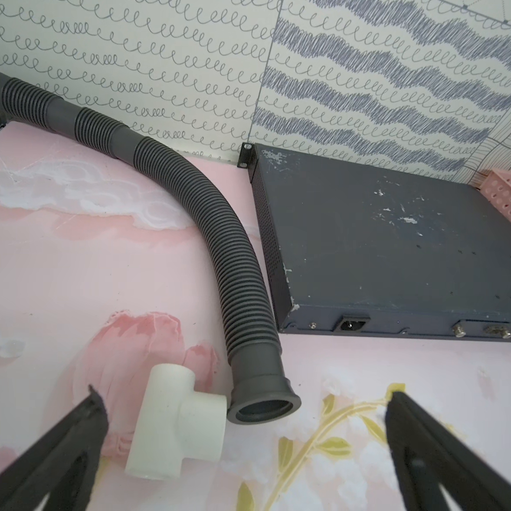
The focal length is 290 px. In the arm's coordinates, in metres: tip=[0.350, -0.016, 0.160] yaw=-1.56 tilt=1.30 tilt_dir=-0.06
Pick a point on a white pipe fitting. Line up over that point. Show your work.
White pipe fitting: at (180, 425)
Where the gripper would land: (196, 498)
Offset right in the picture ≈ -0.018 m
Offset up in the picture ≈ 0.030 m
Picture right, in the arm's axes = (cos(yaw), sin(yaw)) = (cos(-1.56), sin(-1.56)) = (0.011, -1.000)
Picture up, in the arm's axes = (-sin(yaw), cos(yaw)) = (1.000, 0.011)
Move = offset right * picture right + offset up * picture up = -0.018 * (0.011, -1.000) + 0.030 * (1.000, 0.011) = (0.030, 0.018) m
New position = tip + move = (0.350, -0.016) + (0.030, 0.018) = (0.380, 0.002) m
Distance to move = sqrt(0.030^2 + 0.018^2) = 0.035 m
Already lined up (within 0.02 m)? 0.035 >= 0.02, so no
